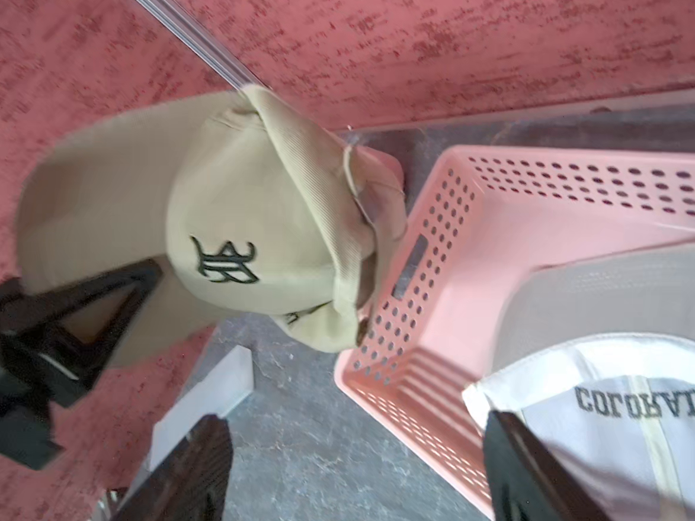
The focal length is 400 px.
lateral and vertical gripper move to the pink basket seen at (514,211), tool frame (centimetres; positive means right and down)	(17.2, 10.4)
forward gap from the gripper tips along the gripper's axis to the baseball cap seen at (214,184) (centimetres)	17.0
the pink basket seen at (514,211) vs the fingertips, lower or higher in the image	higher
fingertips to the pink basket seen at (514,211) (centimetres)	37.9
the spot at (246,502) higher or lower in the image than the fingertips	lower
